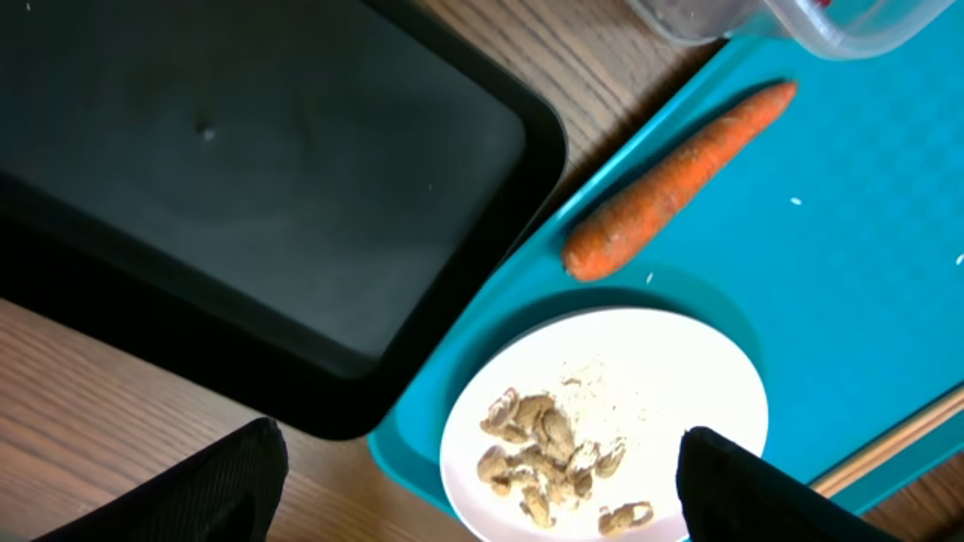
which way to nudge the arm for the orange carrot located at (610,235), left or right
Right.
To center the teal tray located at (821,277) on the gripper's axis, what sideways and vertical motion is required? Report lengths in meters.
Right: 0.184 m; down: 0.046 m.
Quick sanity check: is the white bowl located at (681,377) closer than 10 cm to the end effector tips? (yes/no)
No.
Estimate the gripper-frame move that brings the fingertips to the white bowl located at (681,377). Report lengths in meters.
Right: 0.112 m; down: 0.101 m; forward: 0.149 m.
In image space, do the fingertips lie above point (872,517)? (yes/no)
Yes.
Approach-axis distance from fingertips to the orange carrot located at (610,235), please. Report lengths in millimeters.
132 mm.
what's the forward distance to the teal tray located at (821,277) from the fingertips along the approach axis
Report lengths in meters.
0.165 m.
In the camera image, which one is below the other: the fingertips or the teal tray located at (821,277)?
The fingertips.
